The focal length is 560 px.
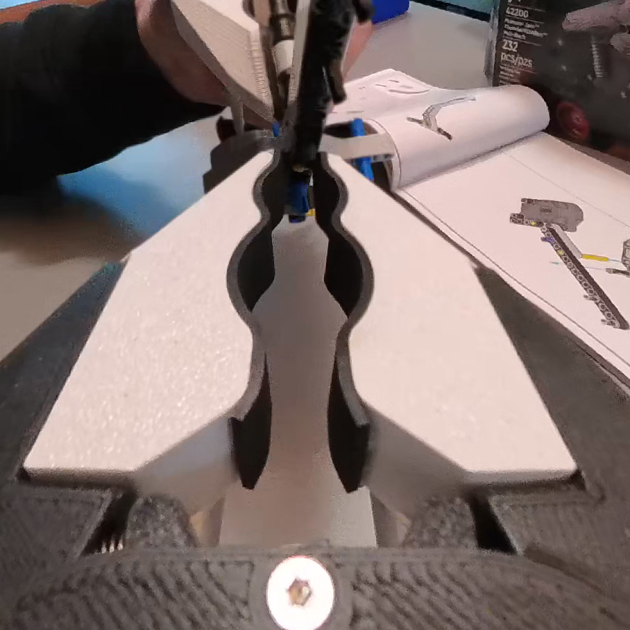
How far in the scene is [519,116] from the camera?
360mm

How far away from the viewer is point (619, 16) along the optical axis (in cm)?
30.2

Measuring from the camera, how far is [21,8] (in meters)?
0.727

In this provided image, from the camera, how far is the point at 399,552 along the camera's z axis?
0.059 meters

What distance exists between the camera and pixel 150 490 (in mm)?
68

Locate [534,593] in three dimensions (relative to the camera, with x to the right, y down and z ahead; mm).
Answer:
(19, 23, 57)

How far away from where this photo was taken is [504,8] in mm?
354

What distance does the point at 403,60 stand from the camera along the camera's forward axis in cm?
50.5

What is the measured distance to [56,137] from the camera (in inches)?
12.67

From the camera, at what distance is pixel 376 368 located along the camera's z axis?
79 millimetres

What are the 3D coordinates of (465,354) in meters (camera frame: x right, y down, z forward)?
(0.021, 0.004, 0.081)
